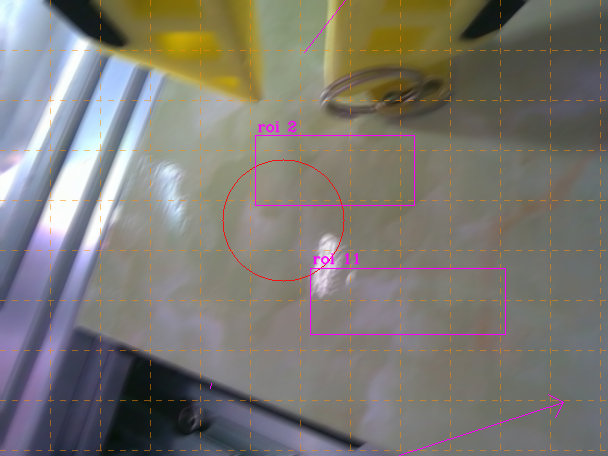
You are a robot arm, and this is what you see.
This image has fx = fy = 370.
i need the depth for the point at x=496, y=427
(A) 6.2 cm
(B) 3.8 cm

A

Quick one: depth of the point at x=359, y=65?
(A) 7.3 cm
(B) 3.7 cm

A

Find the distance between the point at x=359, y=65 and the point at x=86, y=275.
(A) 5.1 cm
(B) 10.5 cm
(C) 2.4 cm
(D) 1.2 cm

B

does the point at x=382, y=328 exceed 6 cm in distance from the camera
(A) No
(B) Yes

B

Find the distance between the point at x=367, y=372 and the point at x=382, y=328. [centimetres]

0.9 cm

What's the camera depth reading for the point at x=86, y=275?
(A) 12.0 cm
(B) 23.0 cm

A

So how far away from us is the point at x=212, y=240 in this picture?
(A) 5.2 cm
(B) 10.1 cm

B

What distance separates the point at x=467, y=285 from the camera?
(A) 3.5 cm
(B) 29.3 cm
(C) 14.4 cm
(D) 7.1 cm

D

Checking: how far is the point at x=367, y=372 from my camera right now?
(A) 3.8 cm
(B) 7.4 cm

B

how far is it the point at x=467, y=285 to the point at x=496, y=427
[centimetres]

2.4 cm

